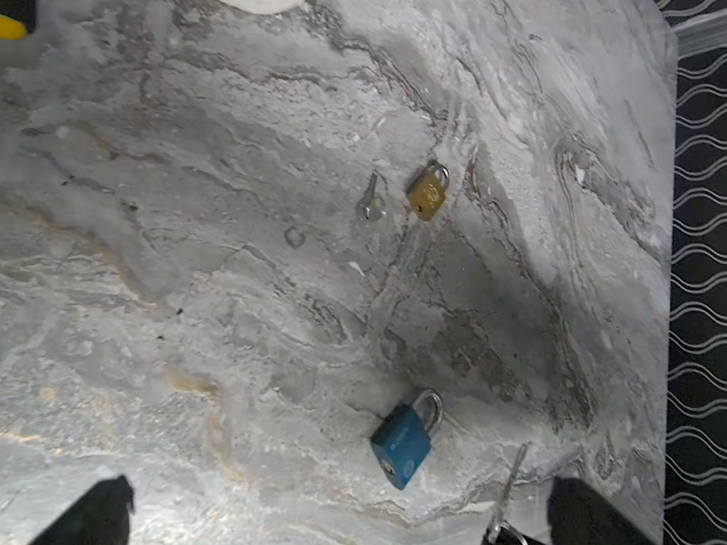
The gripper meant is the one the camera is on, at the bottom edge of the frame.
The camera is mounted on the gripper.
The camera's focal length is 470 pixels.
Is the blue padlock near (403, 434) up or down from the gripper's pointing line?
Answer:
The gripper should go down.
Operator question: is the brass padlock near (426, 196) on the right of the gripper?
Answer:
Yep
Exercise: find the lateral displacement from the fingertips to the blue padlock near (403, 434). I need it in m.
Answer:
0.042 m right, approximately.
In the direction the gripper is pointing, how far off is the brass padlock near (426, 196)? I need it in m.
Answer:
0.249 m forward.
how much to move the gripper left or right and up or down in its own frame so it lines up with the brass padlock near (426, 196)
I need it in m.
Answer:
You'd move 0.063 m right and 0.039 m down.
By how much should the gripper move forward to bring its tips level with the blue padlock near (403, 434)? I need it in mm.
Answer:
Close to 158 mm.
